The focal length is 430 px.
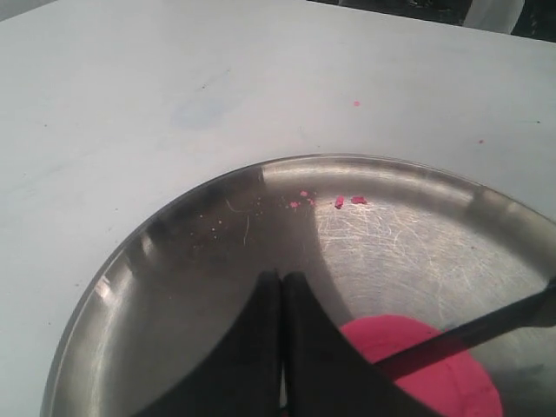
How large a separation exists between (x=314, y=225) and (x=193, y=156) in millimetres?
105

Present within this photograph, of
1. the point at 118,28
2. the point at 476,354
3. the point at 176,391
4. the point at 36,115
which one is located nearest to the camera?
the point at 176,391

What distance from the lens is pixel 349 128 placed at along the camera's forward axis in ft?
1.113

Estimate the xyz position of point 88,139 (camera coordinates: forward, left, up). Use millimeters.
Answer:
(314, 137, 36)

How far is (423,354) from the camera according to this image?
15.4 centimetres

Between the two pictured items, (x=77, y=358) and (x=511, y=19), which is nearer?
(x=77, y=358)

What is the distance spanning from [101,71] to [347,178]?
0.260 meters

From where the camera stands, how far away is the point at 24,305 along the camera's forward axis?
20.4 cm

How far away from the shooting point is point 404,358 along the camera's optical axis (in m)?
0.152

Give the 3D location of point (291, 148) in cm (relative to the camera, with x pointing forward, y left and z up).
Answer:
(31.5, -1.1, 2.9)

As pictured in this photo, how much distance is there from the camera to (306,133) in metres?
0.332

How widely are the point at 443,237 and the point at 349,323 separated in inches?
4.23

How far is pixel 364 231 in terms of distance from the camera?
249 mm

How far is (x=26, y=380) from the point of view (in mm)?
176

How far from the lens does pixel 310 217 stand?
10.09 inches

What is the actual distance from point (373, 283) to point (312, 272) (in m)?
0.032

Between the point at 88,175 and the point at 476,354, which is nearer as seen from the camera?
the point at 476,354

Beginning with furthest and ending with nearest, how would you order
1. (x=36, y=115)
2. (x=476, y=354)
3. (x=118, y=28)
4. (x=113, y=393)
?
(x=118, y=28)
(x=36, y=115)
(x=476, y=354)
(x=113, y=393)

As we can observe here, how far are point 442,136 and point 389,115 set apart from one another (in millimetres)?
46

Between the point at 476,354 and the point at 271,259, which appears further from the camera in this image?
the point at 271,259

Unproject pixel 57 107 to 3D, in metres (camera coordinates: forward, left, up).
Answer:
(0.345, 0.175, 0.065)

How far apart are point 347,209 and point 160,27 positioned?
1.133ft

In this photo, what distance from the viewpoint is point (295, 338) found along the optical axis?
0.271 feet
